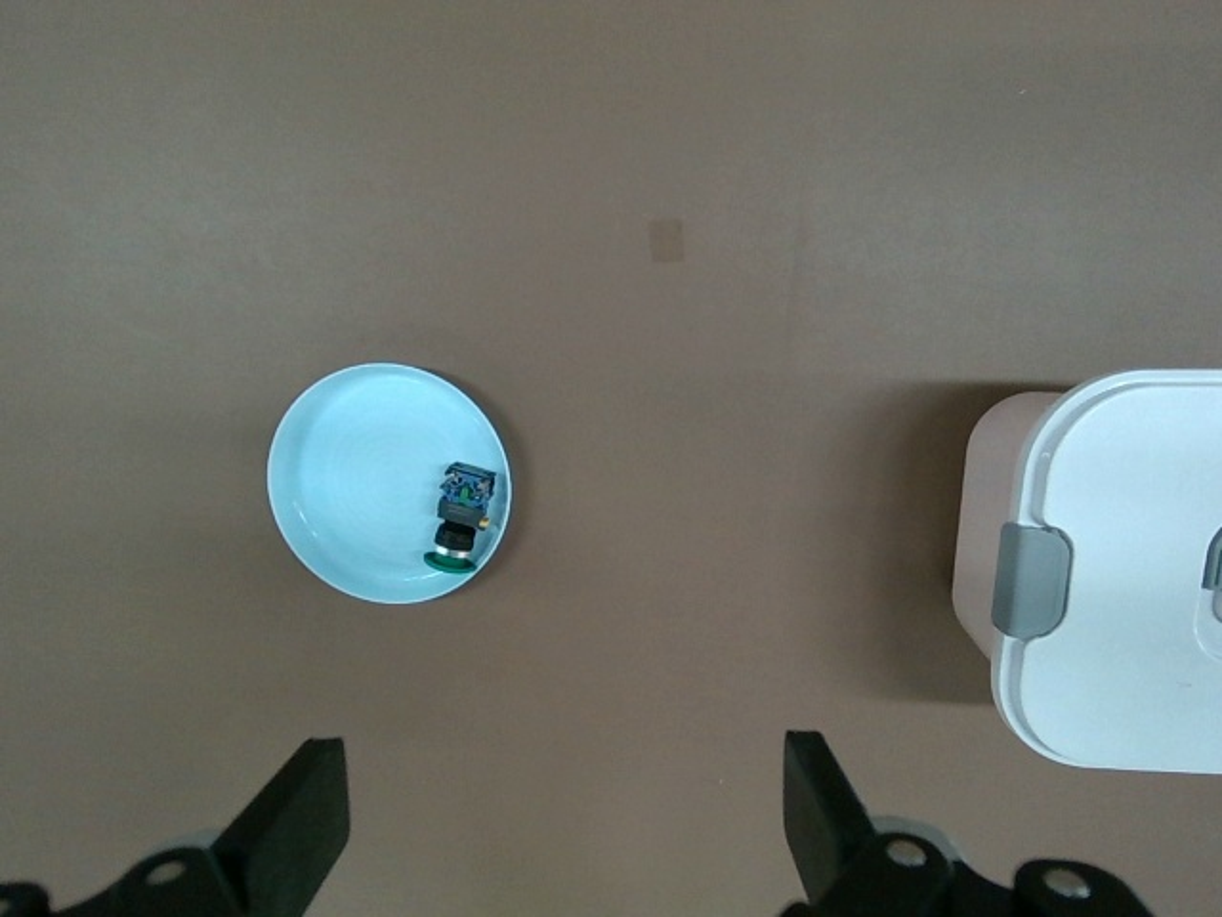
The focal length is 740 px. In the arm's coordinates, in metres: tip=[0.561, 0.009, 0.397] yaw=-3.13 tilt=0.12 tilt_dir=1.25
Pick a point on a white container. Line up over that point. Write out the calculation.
White container: pixel (1127, 574)
Spot straight below the gripper: (623, 443)
Error right in the image ≈ 0.286 m
Error up in the image ≈ -0.053 m
Image right, in the arm's axes = (cos(yaw), sin(yaw)) = (cos(-3.13), sin(-3.13)) = (-1.000, -0.012)
Image up, in the arm's axes = (-sin(yaw), cos(yaw)) = (0.012, -1.000)
Move = error right × image right + error up × image up = 0.286 × (-1.000, -0.012) + (-0.053) × (0.012, -1.000) = (-0.287, 0.050) m
Target = tip + move = (0.561, 0.009) + (-0.287, 0.050) = (0.274, 0.059) m
Distance to move = √((-0.287)² + 0.050²) = 0.291 m
Lined up already (within 0.02 m)? 0.291 ≥ 0.02, so no
